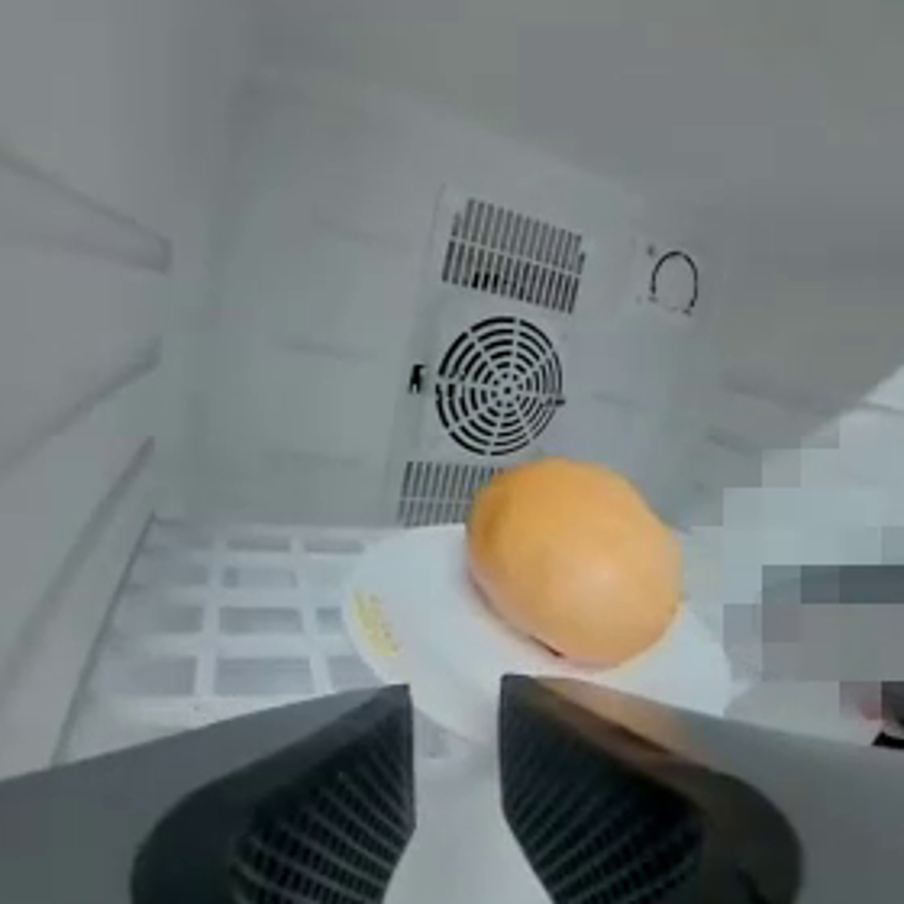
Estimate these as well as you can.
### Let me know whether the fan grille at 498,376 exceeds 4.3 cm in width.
yes

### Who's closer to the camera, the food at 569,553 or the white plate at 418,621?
food

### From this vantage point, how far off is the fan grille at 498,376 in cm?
26.5

